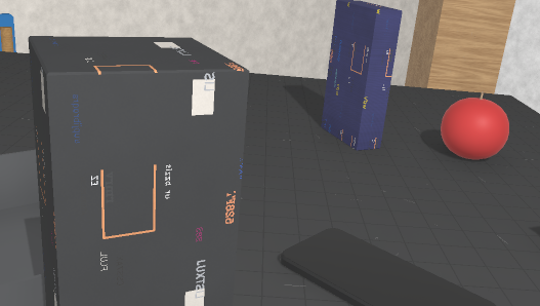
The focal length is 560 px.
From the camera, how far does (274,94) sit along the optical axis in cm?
91.6

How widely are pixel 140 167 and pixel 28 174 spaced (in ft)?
1.005

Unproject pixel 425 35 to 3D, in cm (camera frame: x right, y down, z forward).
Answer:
(56.6, -42.6, 201.8)

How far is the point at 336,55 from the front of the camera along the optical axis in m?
0.721

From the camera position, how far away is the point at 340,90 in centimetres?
71.8

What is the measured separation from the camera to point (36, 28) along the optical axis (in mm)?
2408

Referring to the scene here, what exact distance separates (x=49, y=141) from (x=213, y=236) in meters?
0.079

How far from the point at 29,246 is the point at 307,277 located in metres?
0.211

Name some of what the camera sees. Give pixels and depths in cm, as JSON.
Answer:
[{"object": "phone", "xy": [393, 292], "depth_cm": 39.8}, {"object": "box", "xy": [137, 213], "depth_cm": 22.2}]

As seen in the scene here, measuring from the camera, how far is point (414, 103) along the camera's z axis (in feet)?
3.100

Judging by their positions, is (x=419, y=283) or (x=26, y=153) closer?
(x=419, y=283)

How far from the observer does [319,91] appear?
0.961 m

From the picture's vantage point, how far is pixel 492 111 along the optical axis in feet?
2.178

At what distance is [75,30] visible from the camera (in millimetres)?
2518

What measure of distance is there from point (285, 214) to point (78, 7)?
2266 mm

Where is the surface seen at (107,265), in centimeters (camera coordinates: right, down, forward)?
(-6.5, 4.5, 22.4)
